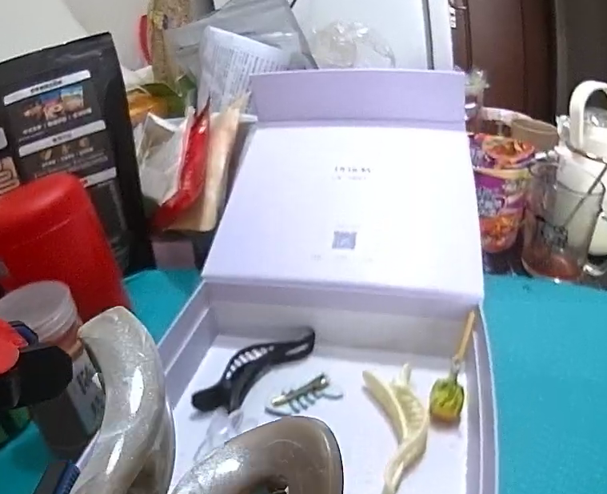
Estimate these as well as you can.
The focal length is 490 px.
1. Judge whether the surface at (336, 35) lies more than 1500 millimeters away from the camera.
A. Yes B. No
B.
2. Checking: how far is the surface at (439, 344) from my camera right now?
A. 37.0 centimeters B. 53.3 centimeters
A.
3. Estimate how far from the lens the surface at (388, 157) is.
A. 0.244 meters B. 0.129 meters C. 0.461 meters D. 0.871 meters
C.
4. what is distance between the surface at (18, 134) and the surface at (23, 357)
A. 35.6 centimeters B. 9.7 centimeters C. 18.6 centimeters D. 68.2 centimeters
A.
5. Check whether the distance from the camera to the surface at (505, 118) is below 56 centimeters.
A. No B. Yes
A.
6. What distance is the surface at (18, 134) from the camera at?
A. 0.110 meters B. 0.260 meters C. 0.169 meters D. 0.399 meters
D.
